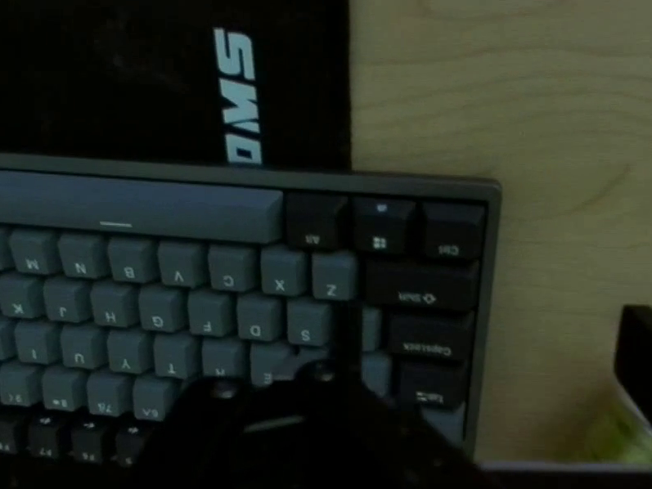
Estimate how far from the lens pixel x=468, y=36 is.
21.5 cm
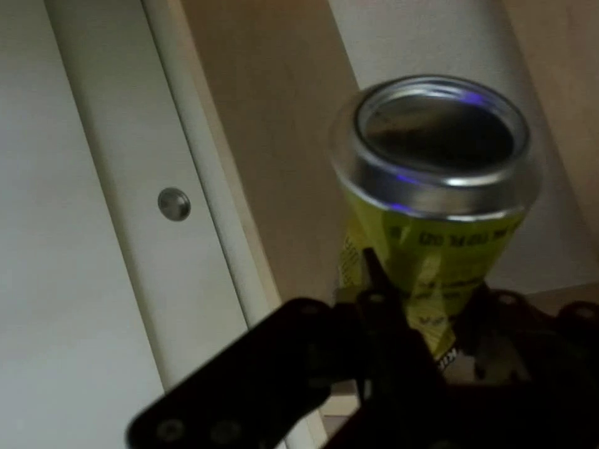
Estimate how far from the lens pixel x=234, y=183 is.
36.7 cm
